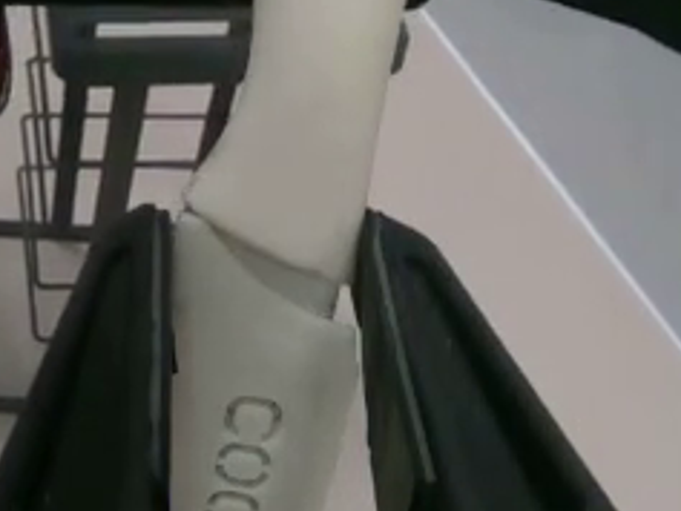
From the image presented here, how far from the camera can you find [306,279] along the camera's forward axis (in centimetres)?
11.6

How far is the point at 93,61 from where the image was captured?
30.1cm

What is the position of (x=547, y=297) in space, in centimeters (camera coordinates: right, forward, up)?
(13.6, 66.7, -2.9)

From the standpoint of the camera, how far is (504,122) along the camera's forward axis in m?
0.78

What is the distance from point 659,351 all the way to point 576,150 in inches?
6.28

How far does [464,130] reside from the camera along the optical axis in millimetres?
770

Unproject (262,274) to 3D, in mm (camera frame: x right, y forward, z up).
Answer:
(-10, 115, -2)

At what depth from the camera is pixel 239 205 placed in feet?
0.38

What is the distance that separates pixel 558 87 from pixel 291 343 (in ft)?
2.13

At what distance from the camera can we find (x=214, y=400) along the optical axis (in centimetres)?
11.7

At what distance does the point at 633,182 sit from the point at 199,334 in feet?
1.98

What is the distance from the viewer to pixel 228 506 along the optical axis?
0.12 metres

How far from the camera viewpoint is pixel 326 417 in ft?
0.40

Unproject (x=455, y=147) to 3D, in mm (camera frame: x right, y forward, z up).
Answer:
(84, 747, 82)

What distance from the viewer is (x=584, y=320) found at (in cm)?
66.1
